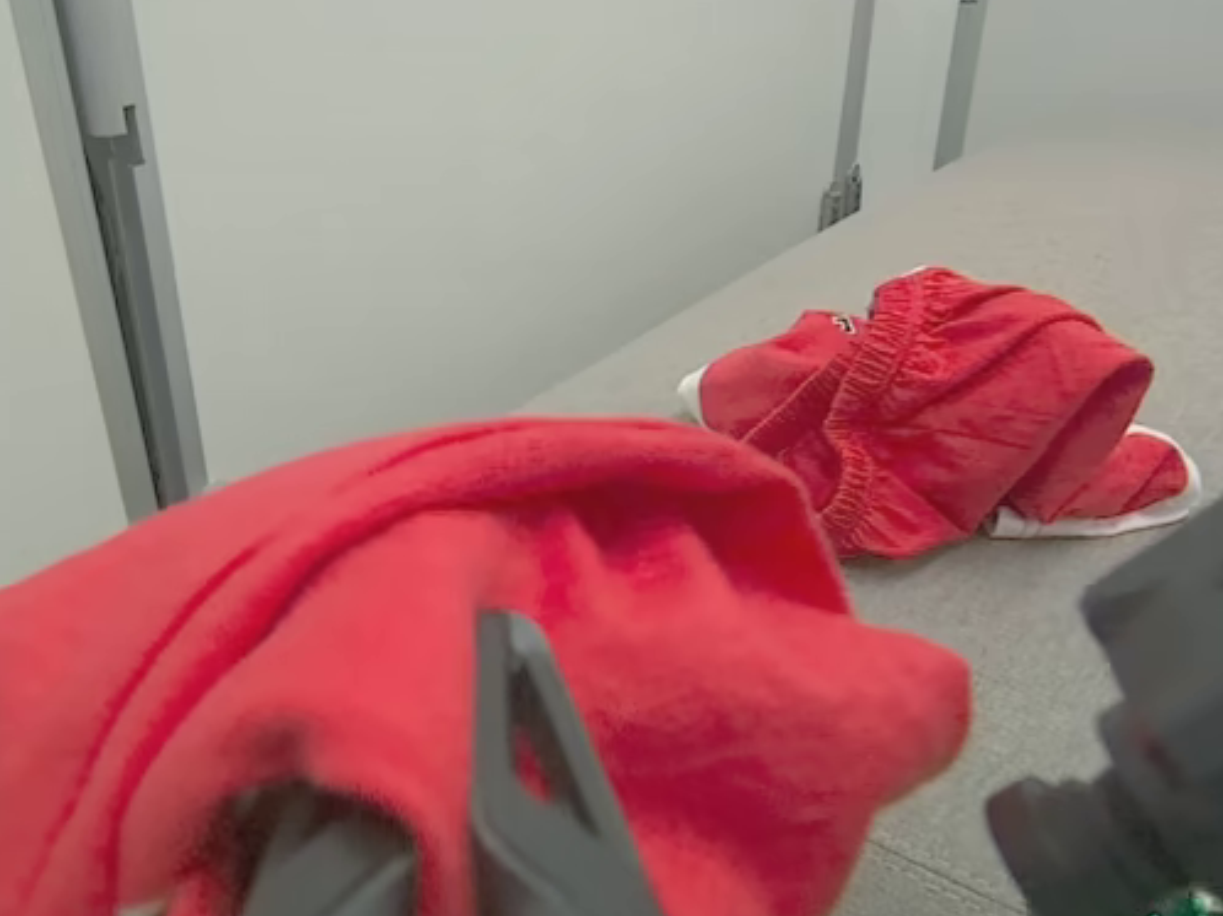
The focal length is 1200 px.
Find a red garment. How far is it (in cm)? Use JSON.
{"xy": [944, 411], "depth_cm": 47.1}
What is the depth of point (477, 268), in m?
1.01
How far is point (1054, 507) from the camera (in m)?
0.48
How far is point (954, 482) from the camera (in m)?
0.47
